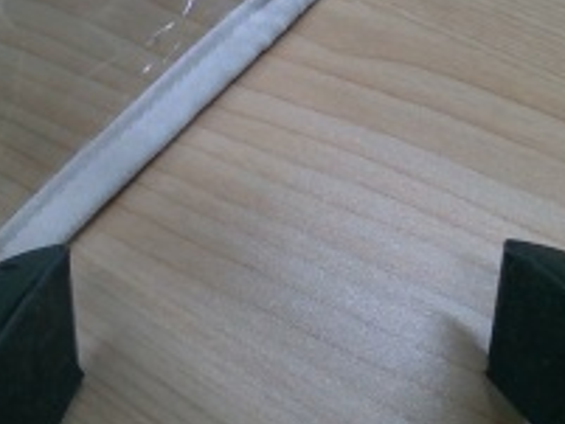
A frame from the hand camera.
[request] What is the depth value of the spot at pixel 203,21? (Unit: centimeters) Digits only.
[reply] 15
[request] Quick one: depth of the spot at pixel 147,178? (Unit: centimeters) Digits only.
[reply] 12
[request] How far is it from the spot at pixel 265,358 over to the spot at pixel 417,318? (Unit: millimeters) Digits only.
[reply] 28
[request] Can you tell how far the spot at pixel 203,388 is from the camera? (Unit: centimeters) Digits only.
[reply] 10
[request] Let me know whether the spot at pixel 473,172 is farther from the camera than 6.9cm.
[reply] yes
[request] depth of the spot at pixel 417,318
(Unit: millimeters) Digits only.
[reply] 111
